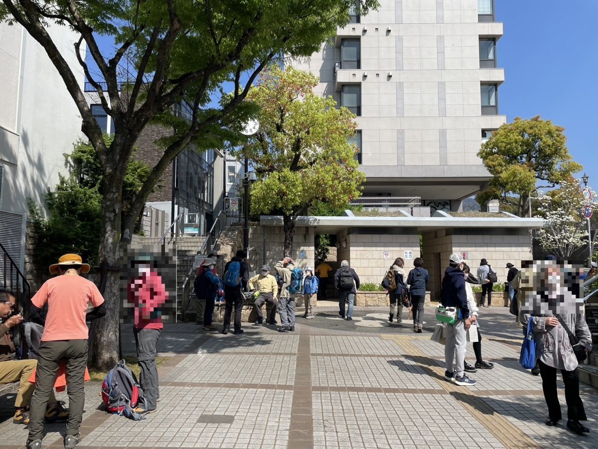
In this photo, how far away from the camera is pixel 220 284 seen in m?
11.0

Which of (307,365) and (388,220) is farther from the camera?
(388,220)

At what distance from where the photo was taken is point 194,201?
77.6ft

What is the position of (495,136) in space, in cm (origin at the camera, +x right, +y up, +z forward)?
(1096, 490, 2361)

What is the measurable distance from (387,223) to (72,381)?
14430 mm

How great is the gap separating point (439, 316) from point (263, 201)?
9.33 m

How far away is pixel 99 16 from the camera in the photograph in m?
7.61

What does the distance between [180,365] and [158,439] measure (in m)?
2.88

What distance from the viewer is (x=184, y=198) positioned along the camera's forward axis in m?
21.4

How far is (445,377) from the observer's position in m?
6.30

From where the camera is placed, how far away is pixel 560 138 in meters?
22.5

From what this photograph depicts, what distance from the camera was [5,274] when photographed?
6.92 meters

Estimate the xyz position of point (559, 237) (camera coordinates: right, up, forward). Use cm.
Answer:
(1560, -79, 2538)

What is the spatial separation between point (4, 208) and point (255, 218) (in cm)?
899

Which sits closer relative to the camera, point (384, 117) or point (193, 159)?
point (193, 159)

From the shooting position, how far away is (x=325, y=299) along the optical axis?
62.1ft

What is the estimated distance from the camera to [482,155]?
24078mm

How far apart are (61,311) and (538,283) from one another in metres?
4.90

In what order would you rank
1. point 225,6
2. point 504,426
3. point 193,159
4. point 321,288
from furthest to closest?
point 193,159 > point 321,288 > point 225,6 > point 504,426

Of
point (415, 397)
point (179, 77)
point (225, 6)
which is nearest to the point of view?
point (415, 397)

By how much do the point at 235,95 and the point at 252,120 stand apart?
8.24ft

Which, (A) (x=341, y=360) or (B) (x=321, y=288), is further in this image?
(B) (x=321, y=288)

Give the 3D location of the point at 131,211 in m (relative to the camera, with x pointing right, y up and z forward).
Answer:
(-2.77, 0.21, 7.00)
